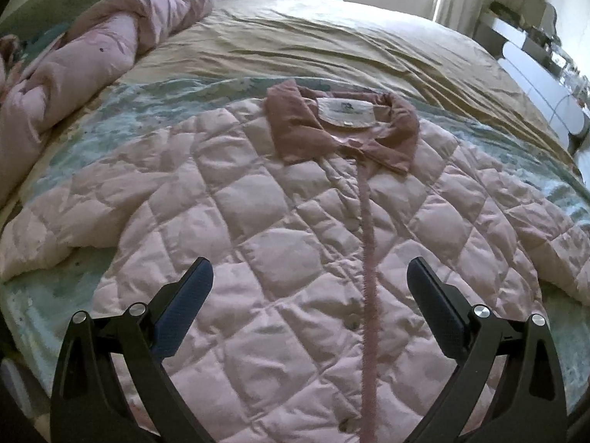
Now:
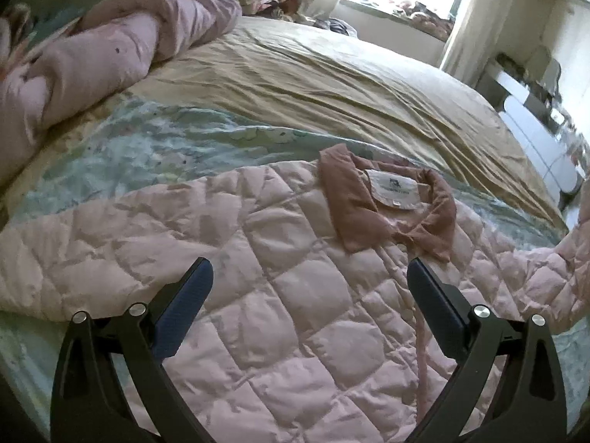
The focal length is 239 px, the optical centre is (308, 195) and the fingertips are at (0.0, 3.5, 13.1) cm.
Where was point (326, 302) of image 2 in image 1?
[259, 209]
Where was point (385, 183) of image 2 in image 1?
[336, 107]
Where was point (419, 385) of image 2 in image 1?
[366, 306]
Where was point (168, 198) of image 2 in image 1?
[139, 145]
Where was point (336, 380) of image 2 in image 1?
[264, 287]
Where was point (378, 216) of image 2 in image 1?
[322, 132]
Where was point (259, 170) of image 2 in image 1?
[214, 112]
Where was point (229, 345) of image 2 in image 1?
[170, 250]
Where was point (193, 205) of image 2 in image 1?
[157, 146]
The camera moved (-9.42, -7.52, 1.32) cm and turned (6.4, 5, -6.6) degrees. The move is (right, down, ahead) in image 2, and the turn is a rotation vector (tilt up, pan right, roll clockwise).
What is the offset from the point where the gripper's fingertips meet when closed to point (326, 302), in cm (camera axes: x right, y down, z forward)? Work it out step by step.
In image 1: (259, 209)
Lens distortion: small
With the camera's turn undone = (259, 209) rotated by (-6.4, -5, 6.6) degrees = (233, 229)
Disparity in x = 233 - 326 = -93 px
Pixels from centre = 233 - 308 = -75 px
Depth = (focal length · move right - pixels from centre · move ahead) / disparity = (239 · (-9.42) - (-75) · 1.32) / (-93) = (-2251.38 - (-99)) / (-93) = -2152.38 / (-93) = 23.1 cm
Right of the camera ≈ 1.9 cm
Down from the camera ≈ 11.2 cm
Offset = (right, down, depth) - fingertips = (1.9, 11.2, 23.1) - (0.0, 3.5, 13.1) = (1.9, 7.7, 10.0) cm
Between the fingers? no
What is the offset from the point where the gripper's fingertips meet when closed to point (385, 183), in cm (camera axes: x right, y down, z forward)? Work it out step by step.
In image 1: (336, 107)
Lens distortion: small
With the camera's turn undone = (336, 107) rotated by (-6.4, -5, 6.6) degrees = (322, 139)
Disparity in x = 322 - 385 = -63 px
Pixels from centre = 322 - 308 = 14 px
Depth = (focal length · move right - pixels from centre · move ahead) / disparity = (239 · (-9.42) - 14 · 1.32) / (-63) = (-2251.38 - 18.48) / (-63) = -2269.86 / (-63) = 36.0 cm
Right of the camera ≈ 12.1 cm
Down from the camera ≈ -1.8 cm
Offset = (right, down, depth) - fingertips = (12.1, -1.8, 36.0) - (0.0, 3.5, 13.1) = (12.1, -5.3, 22.9) cm
Between the fingers? no
